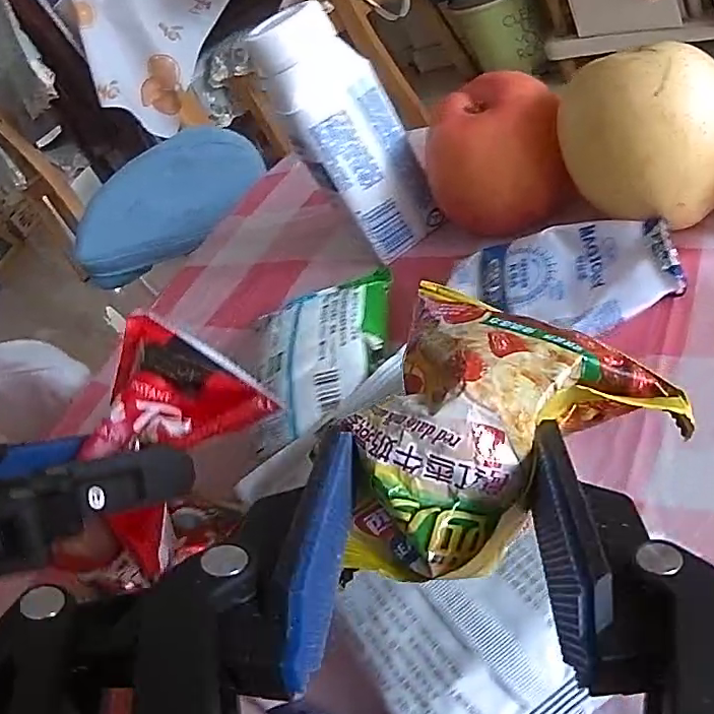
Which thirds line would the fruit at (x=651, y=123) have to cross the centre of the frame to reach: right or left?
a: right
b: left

b

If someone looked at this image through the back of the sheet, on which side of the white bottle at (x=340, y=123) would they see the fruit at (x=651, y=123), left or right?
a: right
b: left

b

